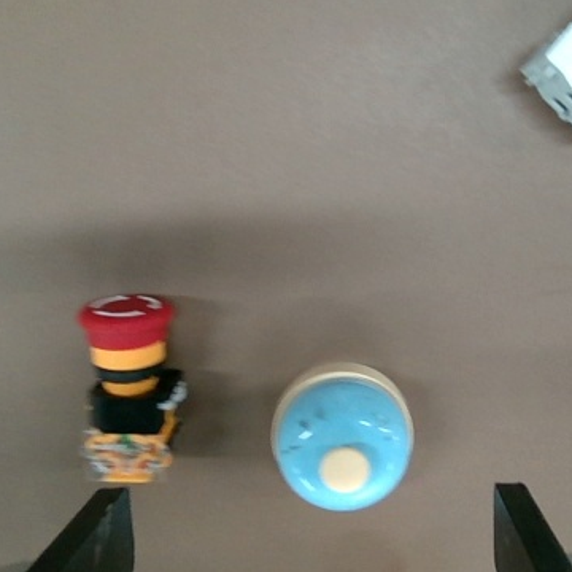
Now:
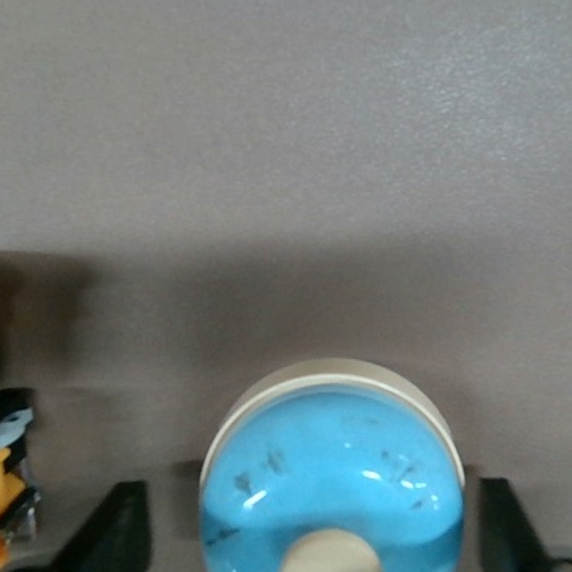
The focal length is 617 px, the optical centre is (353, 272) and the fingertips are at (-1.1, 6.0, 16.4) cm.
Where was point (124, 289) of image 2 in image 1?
[237, 320]
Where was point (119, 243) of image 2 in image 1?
[236, 295]
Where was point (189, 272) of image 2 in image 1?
[272, 312]
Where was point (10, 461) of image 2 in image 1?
[173, 407]
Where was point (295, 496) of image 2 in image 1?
[329, 432]
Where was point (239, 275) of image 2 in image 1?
[299, 314]
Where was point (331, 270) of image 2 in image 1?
[349, 315]
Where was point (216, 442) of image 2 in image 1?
[284, 403]
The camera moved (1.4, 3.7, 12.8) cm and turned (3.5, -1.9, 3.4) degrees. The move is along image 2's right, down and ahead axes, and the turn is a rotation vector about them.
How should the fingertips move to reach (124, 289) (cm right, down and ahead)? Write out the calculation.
In image 1: (237, 320)
Lens distortion: small
Corrected for the turn = (237, 320) rotated by (-3.5, 1.9, -3.4) degrees = (261, 364)
Shift in x = 261 - 124 = 137 px
Pixels from centre = 261 - 353 = -92 px
Depth = (focal length * move right - pixels from centre * move ahead) / shift = (617 * 1.4 - (-92) * 12.8) / 137 = (863.8 - (-1177.6)) / 137 = 2041.4 / 137 = 14.9 cm
Right of the camera = (x - centre x) * depth / focal length = (124 - 353) * 14.9 / 617 = -5.5 cm
Down from the camera = (y - centre y) * depth / focal length = (289 - 272) * 14.9 / 617 = 0.4 cm
From the fingertips = (right, down, depth) - fingertips = (-5.5, 0.4, 14.9) - (-1.1, 6.0, 16.4) = (-4.4, -5.6, -1.5) cm
If I closed now, would that point be between the fingertips? no
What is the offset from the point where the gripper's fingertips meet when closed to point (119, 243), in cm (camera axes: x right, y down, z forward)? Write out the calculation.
In image 1: (236, 295)
Lens distortion: small
Corrected for the turn = (236, 295) rotated by (-3.5, 1.9, -3.4) degrees = (259, 339)
Shift in x = 259 - 119 = 140 px
Pixels from centre = 259 - 353 = -94 px
Depth = (focal length * move right - pixels from centre * move ahead) / shift = (617 * 1.4 - (-94) * 12.8) / 140 = (863.8 - (-1203.2)) / 140 = 2067 / 140 = 14.8 cm
Right of the camera = (x - centre x) * depth / focal length = (119 - 353) * 14.8 / 617 = -5.6 cm
Down from the camera = (y - centre y) * depth / focal length = (243 - 272) * 14.8 / 617 = -0.7 cm
From the fingertips = (right, down, depth) - fingertips = (-5.6, -0.7, 14.8) - (-1.1, 6.0, 16.4) = (-4.5, -6.7, -1.6) cm
If I closed now, would that point be between the fingertips? no
